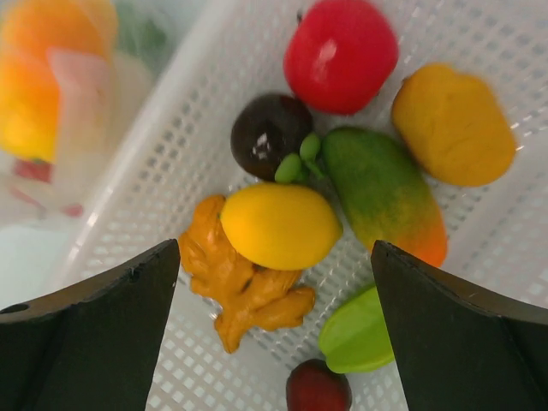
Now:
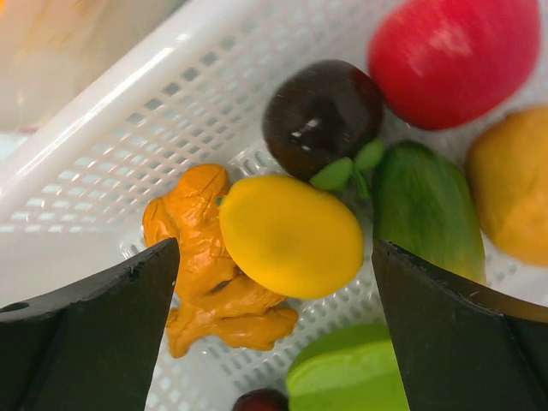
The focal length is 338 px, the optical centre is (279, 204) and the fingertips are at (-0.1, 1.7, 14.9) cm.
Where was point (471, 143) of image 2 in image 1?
[390, 107]
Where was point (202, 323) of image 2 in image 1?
[241, 318]
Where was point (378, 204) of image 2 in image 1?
[333, 179]
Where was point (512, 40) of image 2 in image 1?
[370, 39]
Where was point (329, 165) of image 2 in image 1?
[281, 163]
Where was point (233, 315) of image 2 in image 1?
[263, 304]
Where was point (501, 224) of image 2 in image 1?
[429, 161]
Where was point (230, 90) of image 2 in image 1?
[202, 138]
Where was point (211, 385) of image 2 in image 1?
[267, 372]
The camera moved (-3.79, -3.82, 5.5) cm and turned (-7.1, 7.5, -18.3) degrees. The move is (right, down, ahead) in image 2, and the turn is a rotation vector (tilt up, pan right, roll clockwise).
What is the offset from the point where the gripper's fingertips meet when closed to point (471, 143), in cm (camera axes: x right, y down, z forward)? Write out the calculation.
In image 1: (390, 107)
Lens distortion: small
With the camera's turn undone = (390, 107) rotated by (7.1, -7.5, 18.3) degrees = (378, 99)
Disparity in x = 378 - 471 = -93 px
Pixels from centre = 378 - 279 = 99 px
Depth = (focal length * move right - pixels from centre * move ahead) / disparity = (338 * (-3.79) - 99 * 5.5) / (-93) = (-1281.02 - 544.5) / (-93) = -1825.52 / (-93) = 19.6 cm
Right of the camera = (x - centre x) * depth / focal length = (471 - 279) * 19.6 / 338 = 11.1 cm
Down from the camera = (y - centre y) * depth / focal length = (143 - 204) * 19.6 / 338 = -3.5 cm
Offset = (right, down, depth) - fingertips = (11.1, -3.5, 19.6) - (-0.1, 1.7, 14.9) = (11.2, -5.2, 4.7) cm
Is that point where the fingertips would close? no
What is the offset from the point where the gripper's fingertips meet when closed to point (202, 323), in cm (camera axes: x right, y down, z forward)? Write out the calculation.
In image 1: (241, 318)
Lens distortion: small
With the camera's turn undone = (241, 318) rotated by (7.1, -7.5, 18.3) degrees = (170, 252)
Disparity in y = 252 - 323 = -71 px
Pixels from centre = 252 - 204 = 48 px
Depth = (focal length * move down - pixels from centre * move ahead) / disparity = (338 * (-3.82) - 48 * 5.5) / (-71) = (-1291.16 - 264) / (-71) = -1555.16 / (-71) = 21.9 cm
Right of the camera = (x - centre x) * depth / focal length = (202 - 279) * 21.9 / 338 = -5.0 cm
Down from the camera = (y - centre y) * depth / focal length = (323 - 204) * 21.9 / 338 = 7.7 cm
Offset = (right, down, depth) - fingertips = (-5.0, 7.7, 21.9) - (-0.1, 1.7, 14.9) = (-4.9, 6.0, 7.0) cm
Is that point where the fingertips would close? no
